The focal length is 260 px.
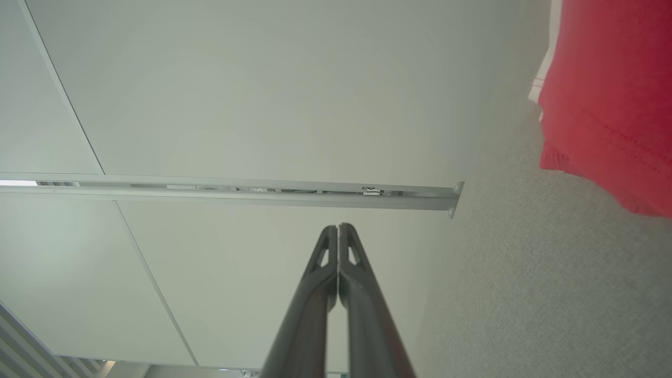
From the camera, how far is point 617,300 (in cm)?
17.5

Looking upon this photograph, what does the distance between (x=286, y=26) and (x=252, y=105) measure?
0.14 meters

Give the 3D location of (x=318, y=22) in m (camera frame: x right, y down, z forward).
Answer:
(-0.024, -0.300, 0.409)

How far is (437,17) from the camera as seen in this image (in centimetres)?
40.1

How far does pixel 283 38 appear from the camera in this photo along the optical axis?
1.372ft

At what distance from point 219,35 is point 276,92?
0.12m

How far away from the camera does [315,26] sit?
1.348ft

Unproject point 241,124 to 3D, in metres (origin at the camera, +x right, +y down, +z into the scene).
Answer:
(-0.173, -0.159, 0.483)

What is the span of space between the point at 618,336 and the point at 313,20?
20.25 inches

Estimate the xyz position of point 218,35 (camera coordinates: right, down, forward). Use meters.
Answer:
(-0.188, -0.284, 0.415)

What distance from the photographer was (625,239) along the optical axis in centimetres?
17.3

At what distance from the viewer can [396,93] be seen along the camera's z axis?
17.83 inches

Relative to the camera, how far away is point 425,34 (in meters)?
0.41

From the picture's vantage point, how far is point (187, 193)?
57.0 cm

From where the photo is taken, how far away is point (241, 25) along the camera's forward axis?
0.41 m
